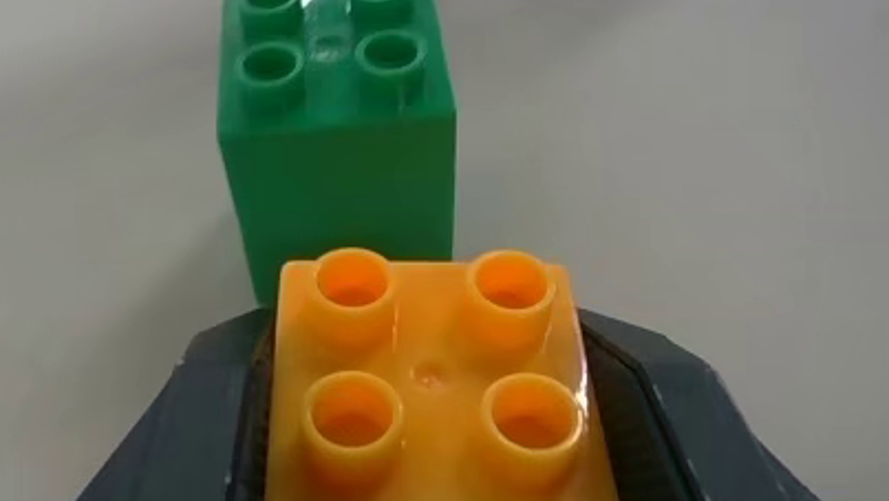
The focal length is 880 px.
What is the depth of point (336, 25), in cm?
12.0
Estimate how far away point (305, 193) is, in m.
0.114
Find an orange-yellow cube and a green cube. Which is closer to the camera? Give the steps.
Orange-yellow cube: at (442, 497), depth ~ 7.4 cm
Green cube: at (336, 126), depth ~ 10.5 cm
Depths: 7.4 < 10.5
Closer: orange-yellow cube
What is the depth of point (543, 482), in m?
0.073
